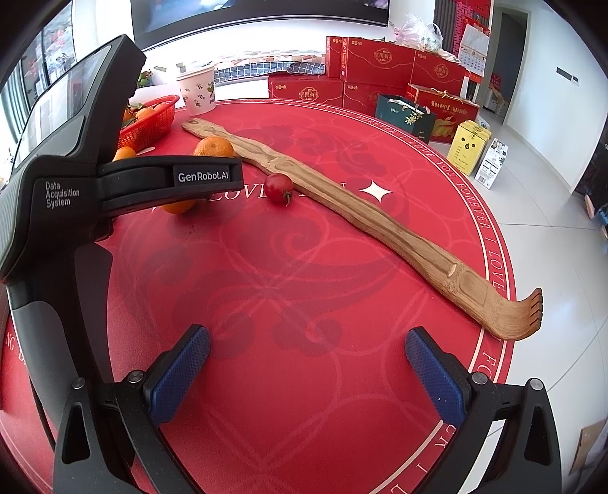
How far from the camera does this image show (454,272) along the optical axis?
0.122 metres

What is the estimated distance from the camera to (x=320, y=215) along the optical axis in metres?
0.161

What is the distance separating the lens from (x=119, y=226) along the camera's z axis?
160mm

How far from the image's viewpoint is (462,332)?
0.110 meters

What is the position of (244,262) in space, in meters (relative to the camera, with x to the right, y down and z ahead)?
(-0.037, 0.002, 0.138)

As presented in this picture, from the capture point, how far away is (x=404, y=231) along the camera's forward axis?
0.142 metres

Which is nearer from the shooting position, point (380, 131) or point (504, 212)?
point (380, 131)

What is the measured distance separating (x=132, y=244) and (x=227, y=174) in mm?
105

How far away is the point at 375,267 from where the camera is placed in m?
0.136

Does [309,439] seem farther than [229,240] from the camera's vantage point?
No

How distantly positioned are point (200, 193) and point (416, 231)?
14.0 cm

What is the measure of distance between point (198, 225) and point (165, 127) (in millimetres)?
234

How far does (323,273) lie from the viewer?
0.438 feet

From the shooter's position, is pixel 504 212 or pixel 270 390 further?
pixel 504 212

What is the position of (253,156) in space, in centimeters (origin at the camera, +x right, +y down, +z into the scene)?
(-4.9, -9.5, 19.6)

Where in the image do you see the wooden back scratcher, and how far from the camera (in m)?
(380, 224), 0.145 m

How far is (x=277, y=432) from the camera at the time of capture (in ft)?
0.277

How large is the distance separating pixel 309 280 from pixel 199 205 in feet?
0.362
